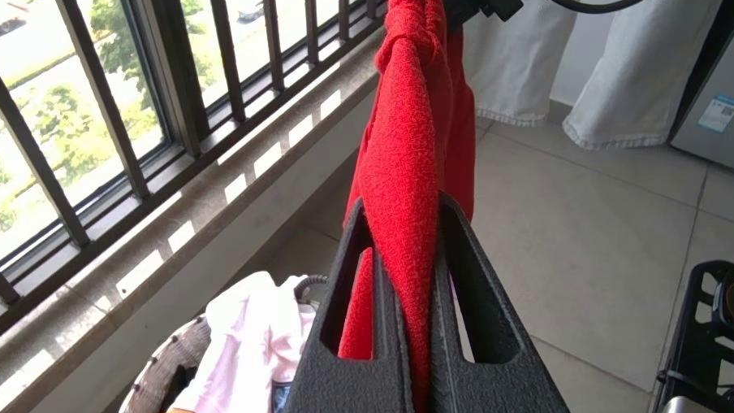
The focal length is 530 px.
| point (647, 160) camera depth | 1.61 m |
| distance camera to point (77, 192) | 0.88 m |
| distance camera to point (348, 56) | 1.38 m |
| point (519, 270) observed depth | 1.28 m |
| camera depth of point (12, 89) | 0.70 m |
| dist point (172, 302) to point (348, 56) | 0.77 m |
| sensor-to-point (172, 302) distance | 0.98 m |
